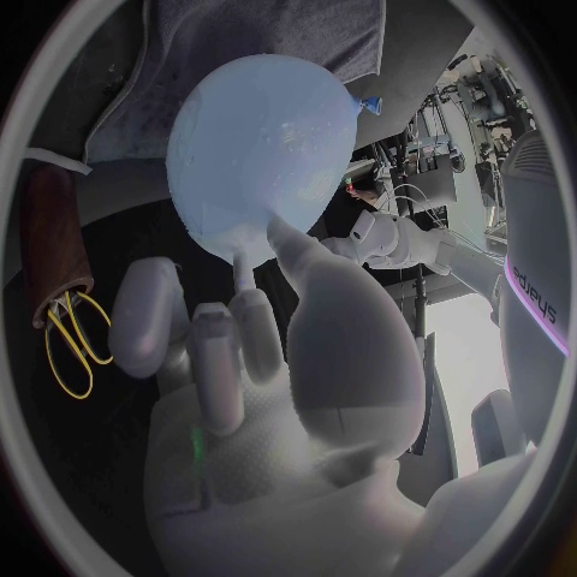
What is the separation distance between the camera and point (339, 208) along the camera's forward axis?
8.198 ft

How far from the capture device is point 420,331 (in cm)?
51.3

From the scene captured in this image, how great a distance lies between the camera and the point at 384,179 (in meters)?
1.40

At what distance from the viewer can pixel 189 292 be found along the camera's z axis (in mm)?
568

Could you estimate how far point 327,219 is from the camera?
2.66 m

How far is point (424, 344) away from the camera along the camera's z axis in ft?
1.57
